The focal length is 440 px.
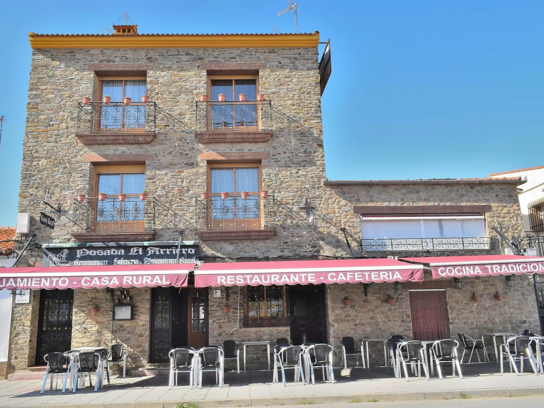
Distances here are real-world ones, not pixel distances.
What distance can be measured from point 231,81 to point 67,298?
8.78 meters

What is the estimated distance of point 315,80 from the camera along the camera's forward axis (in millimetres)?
14704

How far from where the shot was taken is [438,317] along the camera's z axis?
13367mm

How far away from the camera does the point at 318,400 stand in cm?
912

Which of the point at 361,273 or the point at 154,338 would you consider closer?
the point at 361,273

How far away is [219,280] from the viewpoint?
10461mm

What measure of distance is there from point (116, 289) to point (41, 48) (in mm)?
8427

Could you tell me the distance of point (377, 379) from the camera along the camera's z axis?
1083cm

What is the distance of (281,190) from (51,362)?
7.77 m

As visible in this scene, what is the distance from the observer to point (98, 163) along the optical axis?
13770mm

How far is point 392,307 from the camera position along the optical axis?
13.2 metres

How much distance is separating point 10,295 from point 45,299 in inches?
41.0

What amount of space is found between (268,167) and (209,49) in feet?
15.1

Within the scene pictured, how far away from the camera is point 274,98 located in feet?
47.7

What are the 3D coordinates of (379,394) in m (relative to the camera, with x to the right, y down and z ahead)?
(2.24, 3.96, 9.19)

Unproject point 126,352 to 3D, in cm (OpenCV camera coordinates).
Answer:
(-414, 422, 1235)

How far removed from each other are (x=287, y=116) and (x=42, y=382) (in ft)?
34.4

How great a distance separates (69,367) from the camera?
33.0ft

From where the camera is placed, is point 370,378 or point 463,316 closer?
point 370,378

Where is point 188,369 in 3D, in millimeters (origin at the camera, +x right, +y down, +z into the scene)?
(-2162, 4289, 11295)
